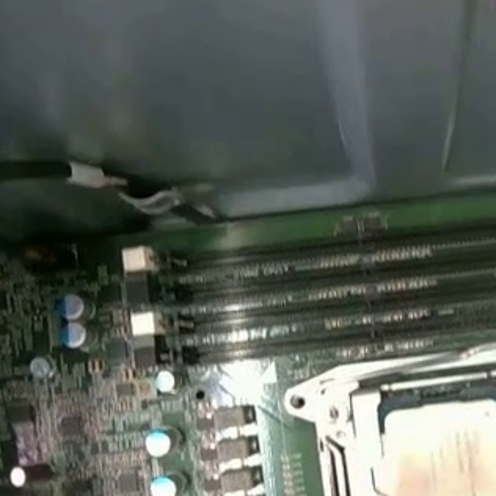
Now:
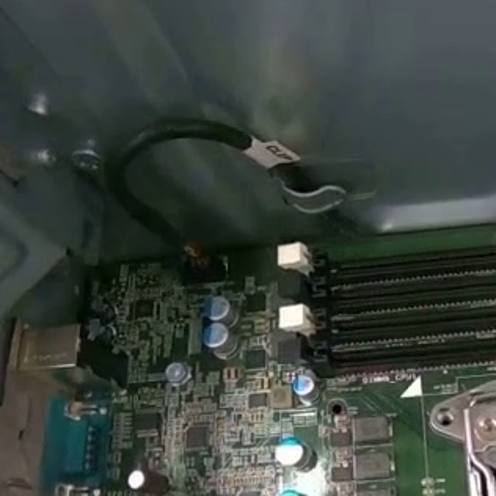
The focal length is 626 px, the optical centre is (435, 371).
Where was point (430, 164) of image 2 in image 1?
[264, 169]
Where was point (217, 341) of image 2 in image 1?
[76, 341]
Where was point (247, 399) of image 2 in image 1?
[114, 389]
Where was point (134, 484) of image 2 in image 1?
[17, 481]
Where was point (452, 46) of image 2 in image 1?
[257, 102]
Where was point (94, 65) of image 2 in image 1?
out of view
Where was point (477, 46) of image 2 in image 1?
[282, 102]
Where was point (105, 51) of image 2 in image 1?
out of view
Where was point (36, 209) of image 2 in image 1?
out of view
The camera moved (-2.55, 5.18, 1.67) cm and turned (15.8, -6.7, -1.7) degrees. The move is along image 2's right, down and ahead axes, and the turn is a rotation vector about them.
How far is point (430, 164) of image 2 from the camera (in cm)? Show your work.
Match in image 1: (264, 169)
Lens distortion: small
Corrected for the turn = (264, 169) rotated by (-15.8, 6.7, 1.7) degrees = (350, 347)
Shift in y = 347 - 164 = 183 px
Pixels from centre = 347 - 371 = -24 px
Depth = (focal length * move down - pixels from centre * move ahead) / shift = (626 * 5.18 - (-24) * 1.67) / 183 = (3242.68 - (-40.08)) / 183 = 3282.76 / 183 = 17.9 cm
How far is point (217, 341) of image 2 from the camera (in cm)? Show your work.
Match in image 1: (76, 341)
Lens distortion: small
Corrected for the turn = (76, 341) rotated by (-15.8, 6.7, 1.7) degrees = (160, 504)
Shift in y = 504 - 341 = 163 px
Pixels from centre = 504 - 371 = 133 px
Depth = (focal length * move down - pixels from centre * move ahead) / shift = (626 * 5.18 - 133 * 1.67) / 163 = (3242.68 - 222.11) / 163 = 3020.57 / 163 = 18.5 cm
